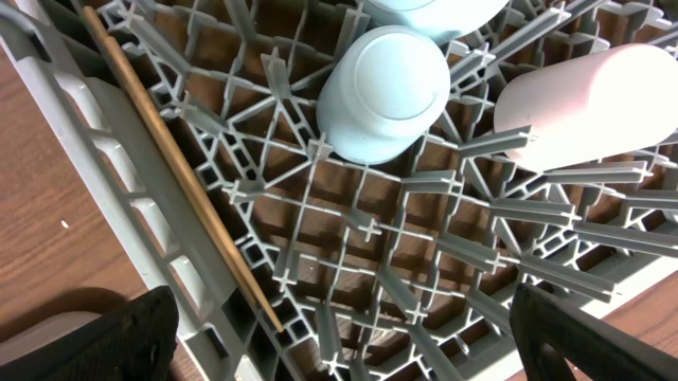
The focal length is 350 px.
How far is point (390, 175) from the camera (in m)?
0.265
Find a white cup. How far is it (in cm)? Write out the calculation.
Location: (385, 94)
Edges: (343, 56), (421, 133)
Span in pixels = √((421 − 343)² + (133 − 56)²) = 110 px
Real span ≈ 5.5 cm
Distance from the camera = focal length × real span ÷ span in pixels = 350 × 5.5 ÷ 110 = 17.5 cm
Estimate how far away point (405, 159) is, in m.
0.277
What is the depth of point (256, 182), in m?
0.240
